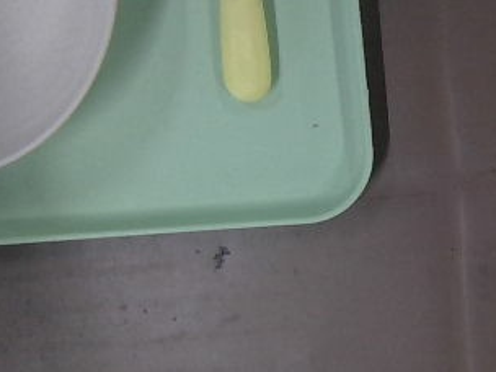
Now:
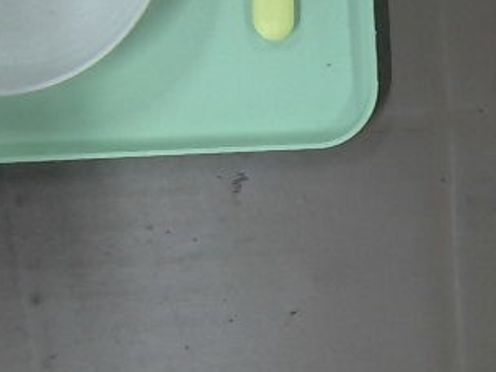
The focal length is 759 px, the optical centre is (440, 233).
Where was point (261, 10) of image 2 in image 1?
[233, 67]
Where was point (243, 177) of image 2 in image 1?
[226, 251]
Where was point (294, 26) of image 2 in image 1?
[272, 85]
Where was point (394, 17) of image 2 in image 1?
[389, 67]
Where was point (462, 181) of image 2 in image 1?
[474, 250]
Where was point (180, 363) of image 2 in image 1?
out of view
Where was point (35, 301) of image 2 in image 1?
out of view
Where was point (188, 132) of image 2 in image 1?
[159, 206]
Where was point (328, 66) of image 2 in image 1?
[315, 127]
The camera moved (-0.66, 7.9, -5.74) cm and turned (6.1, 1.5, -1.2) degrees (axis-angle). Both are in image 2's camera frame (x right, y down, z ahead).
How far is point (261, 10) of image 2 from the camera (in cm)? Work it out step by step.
Match in image 1: (233, 67)
Lens distortion: small
With the camera's turn undone = (233, 67) rotated by (-6.1, -1.5, 1.2) degrees = (218, 145)
Parallax in y = 145 − 10 = 135 px
Pixels from centre = 145 − 233 = -88 px
Depth = (focal length × move down − pixels from centre × move ahead) / parallax = (759 × 7.9 − (-88) × (-5.74)) / 135 = (5996.1 − 505.12) / 135 = 5490.98 / 135 = 40.7 cm
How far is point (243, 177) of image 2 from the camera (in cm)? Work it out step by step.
Match in image 1: (226, 251)
Lens distortion: small
With the camera's turn undone = (226, 251) rotated by (-6.1, -1.5, 1.2) degrees = (201, 328)
Parallax in y = 328 − 177 = 151 px
Pixels from centre = 328 − 233 = 95 px
Depth = (focal length × move down − pixels from centre × move ahead) / parallax = (759 × 7.9 − 95 × (-5.74)) / 151 = (5996.1 − (-545.3)) / 151 = 6541.4 / 151 = 43.3 cm
